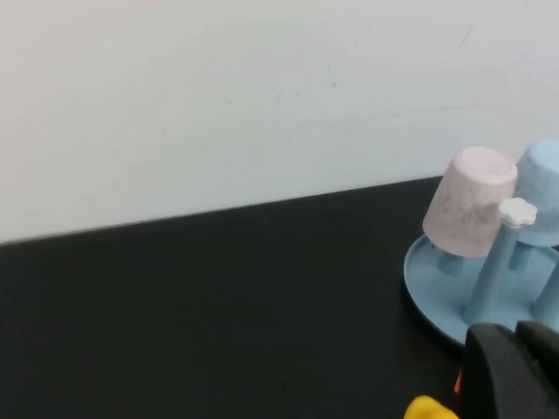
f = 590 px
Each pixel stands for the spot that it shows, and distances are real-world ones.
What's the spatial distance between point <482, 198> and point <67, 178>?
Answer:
Approximately 43.8 centimetres
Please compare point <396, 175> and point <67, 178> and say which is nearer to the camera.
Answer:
Point <67, 178>
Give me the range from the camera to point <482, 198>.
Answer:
Approximately 56.5 centimetres
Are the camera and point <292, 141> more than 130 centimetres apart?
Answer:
Nope
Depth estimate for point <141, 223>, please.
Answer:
Approximately 74.3 centimetres
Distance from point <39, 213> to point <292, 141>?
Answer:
Approximately 30.3 centimetres
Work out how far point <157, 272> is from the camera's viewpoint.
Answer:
Approximately 67.4 centimetres
